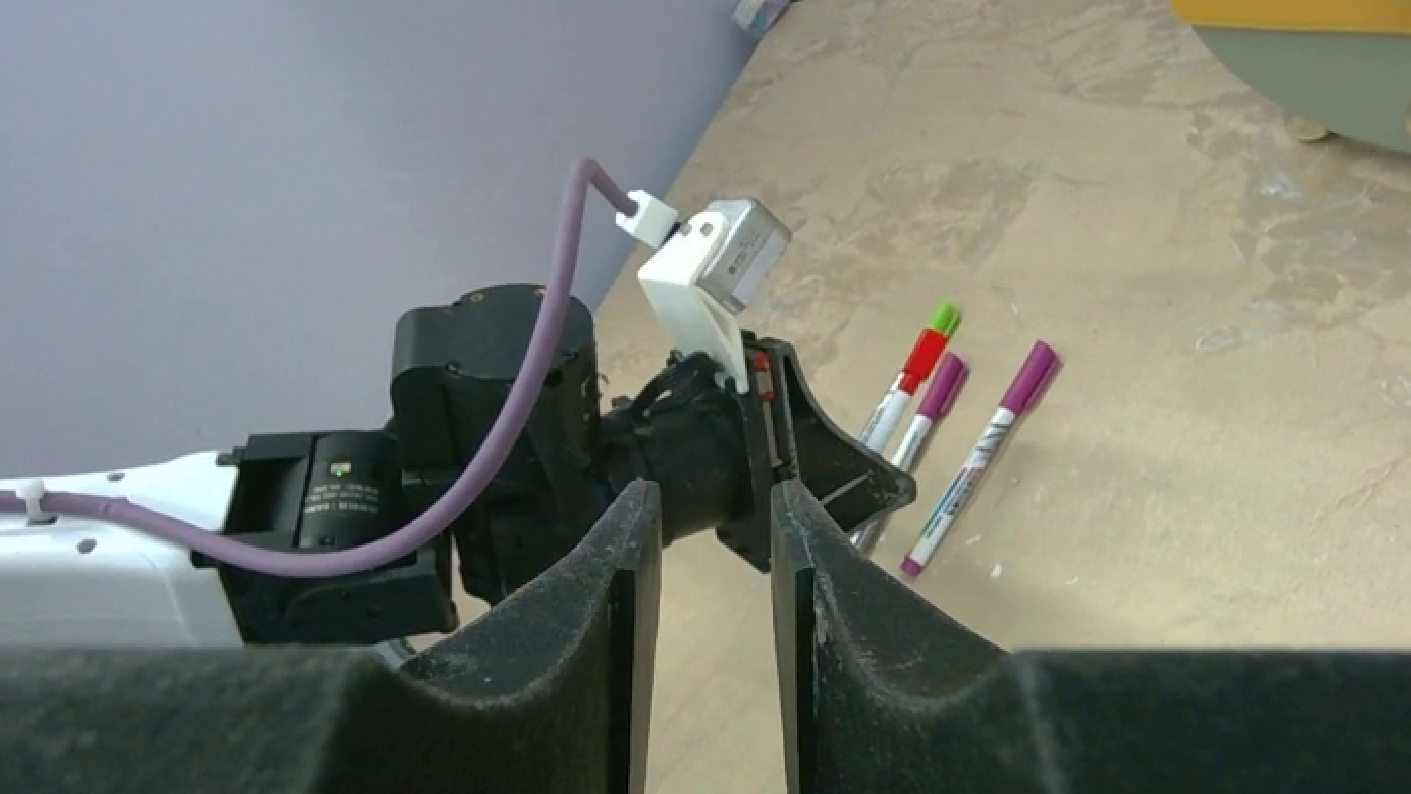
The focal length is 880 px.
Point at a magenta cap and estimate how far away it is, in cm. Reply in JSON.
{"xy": [1044, 360], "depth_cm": 45.5}
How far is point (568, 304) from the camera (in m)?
0.298
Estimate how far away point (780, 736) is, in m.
0.455
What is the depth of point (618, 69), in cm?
82.6
